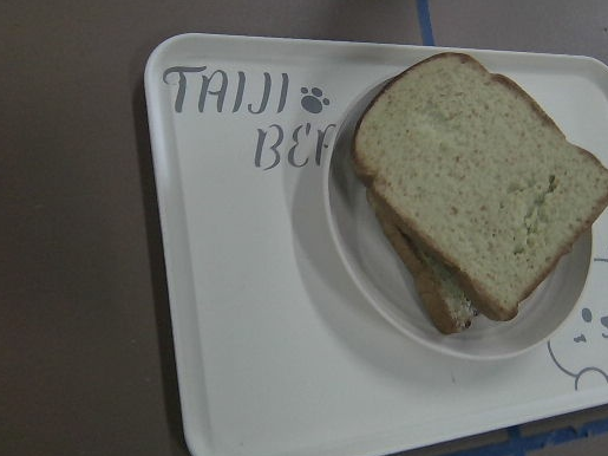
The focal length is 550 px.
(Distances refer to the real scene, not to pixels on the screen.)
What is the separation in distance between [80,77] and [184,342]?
16.6 cm

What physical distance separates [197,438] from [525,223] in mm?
221

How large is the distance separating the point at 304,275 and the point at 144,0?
0.20 m

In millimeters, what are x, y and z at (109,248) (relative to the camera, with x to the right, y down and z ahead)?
(-107, 11, 304)

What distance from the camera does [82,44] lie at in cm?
33.0

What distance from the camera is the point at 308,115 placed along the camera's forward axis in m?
0.36

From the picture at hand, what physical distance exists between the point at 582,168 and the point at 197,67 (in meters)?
0.24

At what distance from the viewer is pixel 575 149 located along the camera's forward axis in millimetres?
334

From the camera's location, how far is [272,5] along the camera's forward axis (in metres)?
0.38

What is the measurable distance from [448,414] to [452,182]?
142 millimetres

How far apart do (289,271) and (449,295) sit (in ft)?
0.32

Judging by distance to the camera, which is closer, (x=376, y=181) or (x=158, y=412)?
(x=158, y=412)

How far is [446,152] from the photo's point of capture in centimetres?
32.6

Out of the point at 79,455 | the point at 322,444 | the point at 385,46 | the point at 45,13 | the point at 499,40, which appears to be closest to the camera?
the point at 79,455

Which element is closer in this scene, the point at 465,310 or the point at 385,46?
the point at 465,310

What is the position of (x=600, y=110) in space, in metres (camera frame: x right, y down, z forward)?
(0.244, -0.097, 0.451)

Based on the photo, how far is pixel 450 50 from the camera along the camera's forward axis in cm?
40.9

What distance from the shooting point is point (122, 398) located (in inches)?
11.29

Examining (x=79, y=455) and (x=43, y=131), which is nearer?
(x=79, y=455)

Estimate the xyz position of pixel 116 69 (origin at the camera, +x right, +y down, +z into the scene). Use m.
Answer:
(-0.113, -0.095, 0.333)

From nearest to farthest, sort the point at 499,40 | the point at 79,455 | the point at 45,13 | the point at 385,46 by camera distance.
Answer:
the point at 79,455
the point at 45,13
the point at 385,46
the point at 499,40

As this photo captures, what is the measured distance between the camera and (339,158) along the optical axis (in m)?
0.36

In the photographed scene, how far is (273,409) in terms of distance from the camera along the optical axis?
30.6cm
